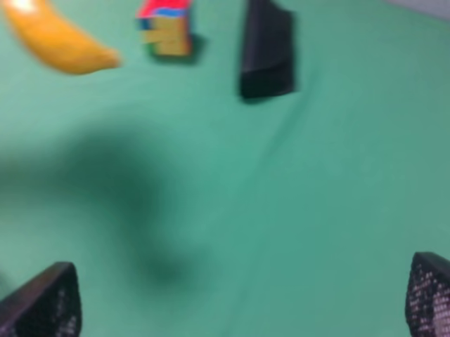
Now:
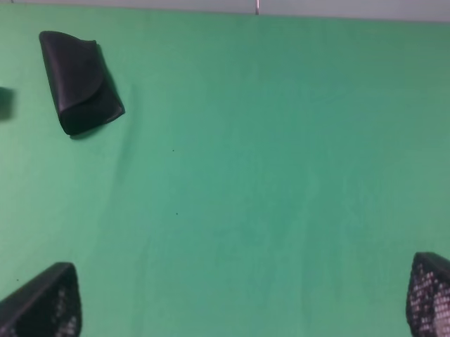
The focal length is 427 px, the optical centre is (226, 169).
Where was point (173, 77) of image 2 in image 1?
[357, 69]
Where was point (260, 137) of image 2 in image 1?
[430, 160]
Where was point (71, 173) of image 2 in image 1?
[232, 132]
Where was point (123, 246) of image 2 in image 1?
[256, 215]
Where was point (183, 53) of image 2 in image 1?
[376, 47]
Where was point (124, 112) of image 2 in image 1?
[295, 90]
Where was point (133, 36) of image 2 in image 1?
[331, 17]
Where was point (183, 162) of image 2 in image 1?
[338, 157]
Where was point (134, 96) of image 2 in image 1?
[312, 77]
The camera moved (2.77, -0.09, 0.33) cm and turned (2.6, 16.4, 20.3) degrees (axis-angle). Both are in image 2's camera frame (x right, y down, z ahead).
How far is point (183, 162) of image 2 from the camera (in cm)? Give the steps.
Same point in image 1: (338, 157)
Lens distortion: small
Corrected for the turn = (338, 157) rotated by (-2.6, -16.4, -20.3) degrees = (208, 160)
Shift in x = 208 - 183 = 25 px
Pixels from centre = 208 - 226 = -18 px
Depth = (focal length * move right - pixels from centre * move ahead) / shift = (427 * 2.77 - (-18) * 0.33) / 25 = (1182.79 - (-5.94)) / 25 = 1188.73 / 25 = 47.5 cm
